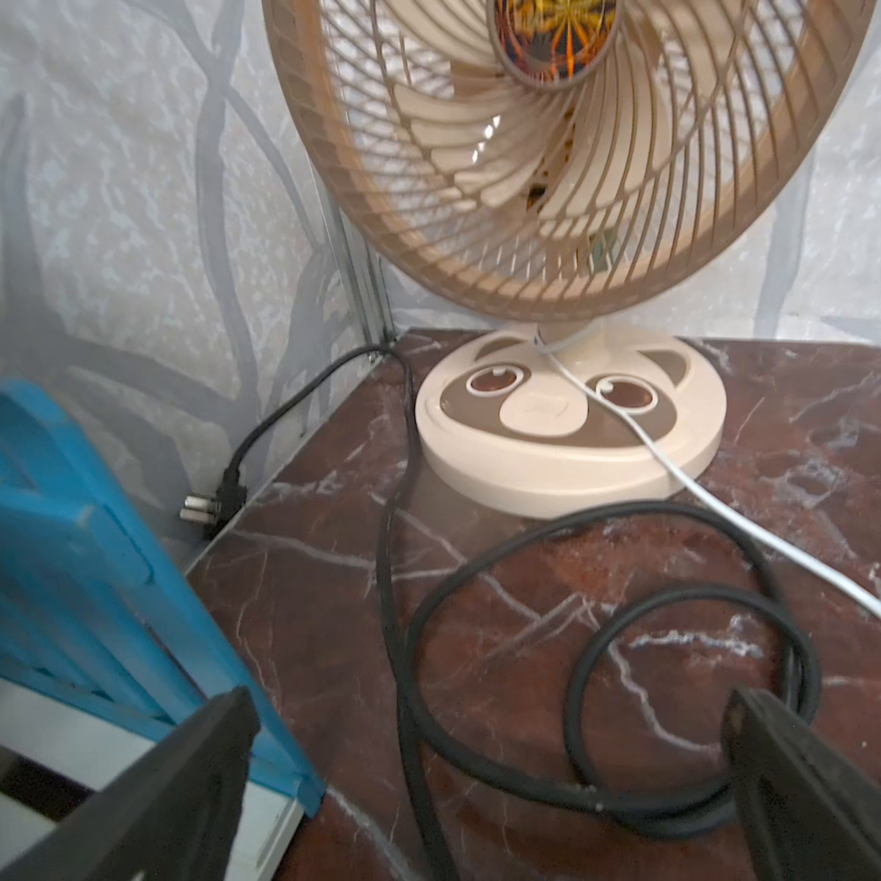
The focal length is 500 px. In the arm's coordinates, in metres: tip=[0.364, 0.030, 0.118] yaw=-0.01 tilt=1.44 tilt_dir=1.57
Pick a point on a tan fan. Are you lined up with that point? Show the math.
Tan fan: at (564, 153)
Going straight down, the gripper lands: below the picture
Offset right in the picture ≈ 0.042 m
Offset up in the picture ≈ 0.189 m
Picture right, in the arm's axes = (cos(yaw), sin(yaw)) = (cos(-0.01), sin(-0.01)) = (1.000, -0.010)
Picture up, in the arm's axes = (-sin(yaw), cos(yaw)) = (0.010, 1.000)
Move = offset right × picture right + offset up × picture up = 0.042 × (1.000, -0.010) + 0.189 × (0.010, 1.000) = (0.044, 0.189) m
Goal = tip + move = (0.364, 0.030) + (0.044, 0.189) = (0.408, 0.219) m
Length of the move = √(0.044² + 0.189²) = 0.194 m
Lined up (within 0.02 m)? 0.194 ≥ 0.02, so no
